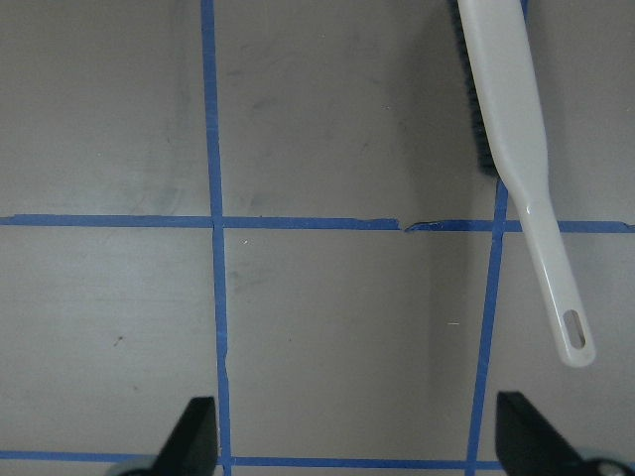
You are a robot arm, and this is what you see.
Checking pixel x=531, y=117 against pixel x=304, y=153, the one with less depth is pixel x=531, y=117.
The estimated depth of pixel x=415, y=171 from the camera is 38.0 cm.
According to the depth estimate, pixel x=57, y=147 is 37.8 cm from the camera.
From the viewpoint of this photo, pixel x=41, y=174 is 38.3 cm away.
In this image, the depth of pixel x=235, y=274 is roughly 40.3 cm.
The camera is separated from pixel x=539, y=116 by 32.1 cm.
